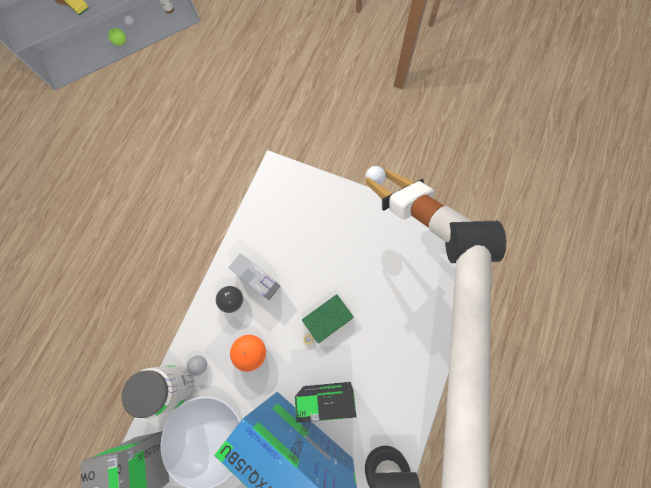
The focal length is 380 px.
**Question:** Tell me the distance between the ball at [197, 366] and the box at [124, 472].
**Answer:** ~20.4 centimeters

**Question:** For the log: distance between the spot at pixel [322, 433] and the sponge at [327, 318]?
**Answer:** I'd say 21.7 centimeters.

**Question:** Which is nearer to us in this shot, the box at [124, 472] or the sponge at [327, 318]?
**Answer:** The box sits closer.

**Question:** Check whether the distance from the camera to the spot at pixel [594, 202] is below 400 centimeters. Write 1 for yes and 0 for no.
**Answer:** 1

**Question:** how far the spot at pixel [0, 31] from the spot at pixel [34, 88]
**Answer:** They're about 32.3 centimeters apart.

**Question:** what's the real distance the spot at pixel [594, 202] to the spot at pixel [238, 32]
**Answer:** It's about 189.9 centimeters.

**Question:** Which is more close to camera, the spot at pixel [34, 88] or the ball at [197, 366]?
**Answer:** The ball at [197, 366], it seems.

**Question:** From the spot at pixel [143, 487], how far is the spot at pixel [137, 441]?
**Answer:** I get 7.8 centimeters.

